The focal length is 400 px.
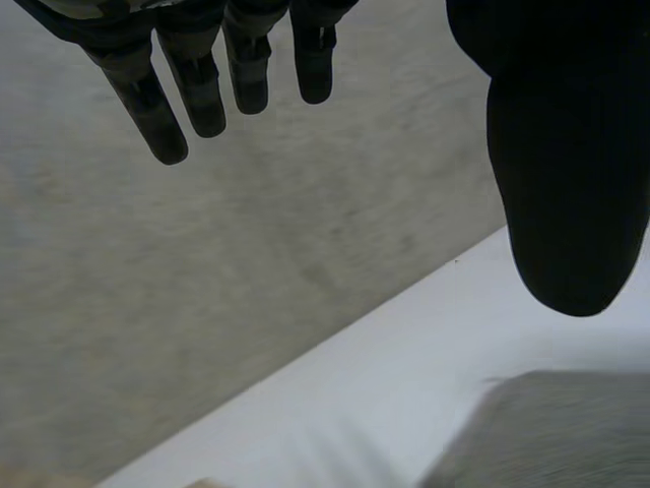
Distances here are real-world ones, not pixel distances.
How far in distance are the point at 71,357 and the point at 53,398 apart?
0.058m

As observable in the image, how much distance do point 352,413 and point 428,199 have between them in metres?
0.451

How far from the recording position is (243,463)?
41.8 centimetres

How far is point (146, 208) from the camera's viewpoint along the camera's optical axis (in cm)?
59.0

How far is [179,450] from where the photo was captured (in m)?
0.530

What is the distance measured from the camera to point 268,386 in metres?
0.592

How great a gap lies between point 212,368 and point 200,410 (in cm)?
6.4

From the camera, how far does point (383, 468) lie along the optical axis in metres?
0.309

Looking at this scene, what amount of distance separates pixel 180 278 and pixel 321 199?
25.8cm

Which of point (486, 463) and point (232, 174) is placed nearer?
point (486, 463)

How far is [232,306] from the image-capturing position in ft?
2.052

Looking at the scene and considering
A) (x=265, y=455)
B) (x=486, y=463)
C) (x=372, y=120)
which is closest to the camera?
(x=486, y=463)

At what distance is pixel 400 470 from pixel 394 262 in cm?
44.5

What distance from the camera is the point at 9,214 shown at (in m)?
0.536

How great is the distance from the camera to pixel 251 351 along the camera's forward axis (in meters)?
0.633

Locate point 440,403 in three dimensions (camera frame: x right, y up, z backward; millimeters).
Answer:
(101, -138, -352)

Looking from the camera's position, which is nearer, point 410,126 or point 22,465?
point 22,465

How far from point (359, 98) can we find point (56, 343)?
60.7cm

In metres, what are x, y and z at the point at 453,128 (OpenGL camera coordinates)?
(0.244, 0.228, -0.761)

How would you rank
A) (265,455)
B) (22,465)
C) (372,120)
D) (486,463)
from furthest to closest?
(372,120)
(22,465)
(265,455)
(486,463)

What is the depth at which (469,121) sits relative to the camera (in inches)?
30.45

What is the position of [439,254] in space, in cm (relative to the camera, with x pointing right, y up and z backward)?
(21.1, -1.4, -74.5)

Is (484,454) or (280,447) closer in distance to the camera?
(484,454)
